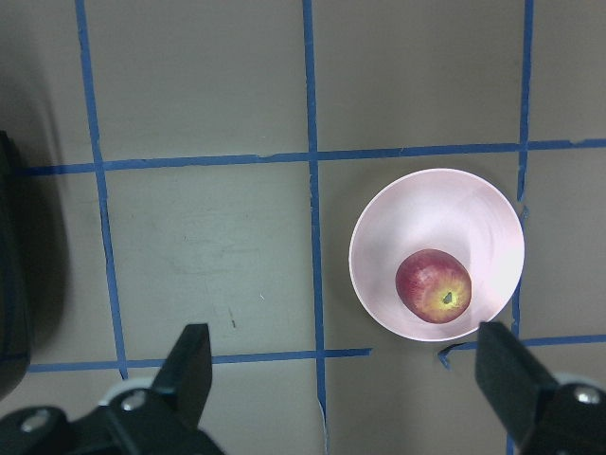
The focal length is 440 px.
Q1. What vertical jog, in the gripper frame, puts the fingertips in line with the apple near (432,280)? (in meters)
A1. down by 0.076 meters

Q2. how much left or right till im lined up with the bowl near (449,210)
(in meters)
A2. right by 0.139 meters

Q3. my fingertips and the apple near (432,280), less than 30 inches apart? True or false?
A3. true

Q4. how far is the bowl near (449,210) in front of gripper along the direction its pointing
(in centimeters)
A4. 35.6 centimeters

